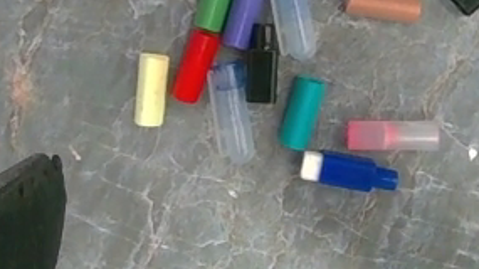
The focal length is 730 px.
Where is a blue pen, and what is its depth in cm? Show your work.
Pixel: (342, 170)
Opposite edges: (303, 163), (397, 181)
Apparent span = √((397 − 303)² + (181 − 163)²) = 96 px
Actual span ≈ 4.1 cm
Distance from the camera = focal length × actual span ÷ apparent span = 730 × 4.1 ÷ 96 = 31.2 cm
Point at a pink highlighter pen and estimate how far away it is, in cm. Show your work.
Pixel: (377, 137)
Opposite edges: (348, 135), (439, 135)
Apparent span = 439 − 348 = 91 px
Actual span ≈ 3.8 cm
Distance from the camera = focal length × actual span ÷ apparent span = 730 × 3.8 ÷ 91 = 30.5 cm
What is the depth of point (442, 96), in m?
0.32
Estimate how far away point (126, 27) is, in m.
0.31
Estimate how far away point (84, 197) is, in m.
0.32
